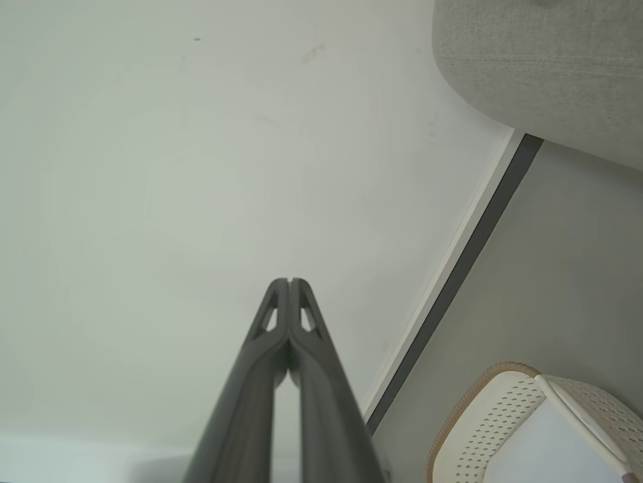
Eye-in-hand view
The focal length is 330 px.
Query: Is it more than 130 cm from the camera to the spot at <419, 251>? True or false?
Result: false
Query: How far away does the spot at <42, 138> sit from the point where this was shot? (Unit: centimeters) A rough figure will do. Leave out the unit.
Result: 47
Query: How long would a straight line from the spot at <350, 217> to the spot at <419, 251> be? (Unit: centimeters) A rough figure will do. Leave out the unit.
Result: 17
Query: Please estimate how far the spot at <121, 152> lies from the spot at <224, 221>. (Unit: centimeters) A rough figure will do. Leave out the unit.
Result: 20
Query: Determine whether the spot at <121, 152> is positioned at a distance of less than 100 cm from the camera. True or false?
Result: true
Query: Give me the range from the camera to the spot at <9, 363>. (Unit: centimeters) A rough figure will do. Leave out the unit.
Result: 64
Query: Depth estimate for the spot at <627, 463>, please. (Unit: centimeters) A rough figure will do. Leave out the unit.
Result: 27
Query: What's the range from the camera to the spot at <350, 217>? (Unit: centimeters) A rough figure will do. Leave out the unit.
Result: 61
